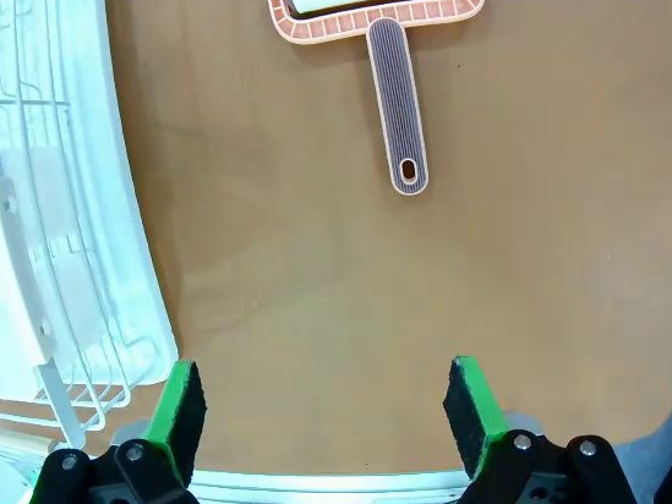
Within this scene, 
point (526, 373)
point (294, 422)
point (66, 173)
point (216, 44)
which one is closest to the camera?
point (66, 173)

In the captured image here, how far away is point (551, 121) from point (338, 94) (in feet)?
0.485

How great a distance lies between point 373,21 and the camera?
246 millimetres

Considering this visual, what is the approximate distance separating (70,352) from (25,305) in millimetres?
55

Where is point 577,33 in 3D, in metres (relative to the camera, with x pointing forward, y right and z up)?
(0.251, 0.167, 0.153)

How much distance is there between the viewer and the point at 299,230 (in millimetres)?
319

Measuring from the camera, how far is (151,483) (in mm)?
94

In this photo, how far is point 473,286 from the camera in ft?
1.028

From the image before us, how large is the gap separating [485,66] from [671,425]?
164.0 centimetres

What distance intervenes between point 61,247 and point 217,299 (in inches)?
5.17

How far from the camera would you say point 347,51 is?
0.278 meters

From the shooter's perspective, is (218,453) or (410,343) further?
(218,453)

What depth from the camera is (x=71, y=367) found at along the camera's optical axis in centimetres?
23.8

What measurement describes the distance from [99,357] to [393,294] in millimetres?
240

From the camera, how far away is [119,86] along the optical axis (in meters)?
0.306

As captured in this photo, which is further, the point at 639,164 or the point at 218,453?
the point at 218,453

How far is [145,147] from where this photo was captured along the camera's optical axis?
317 millimetres

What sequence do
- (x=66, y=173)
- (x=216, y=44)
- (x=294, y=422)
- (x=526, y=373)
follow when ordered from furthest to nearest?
(x=294, y=422) → (x=526, y=373) → (x=216, y=44) → (x=66, y=173)

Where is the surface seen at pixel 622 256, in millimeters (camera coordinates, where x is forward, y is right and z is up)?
(290, 218, -2)

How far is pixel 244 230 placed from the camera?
0.325 metres

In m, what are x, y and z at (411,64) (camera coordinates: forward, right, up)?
(0.275, 0.050, 0.125)

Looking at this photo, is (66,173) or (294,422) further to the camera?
(294,422)

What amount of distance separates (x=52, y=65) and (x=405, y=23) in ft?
0.895
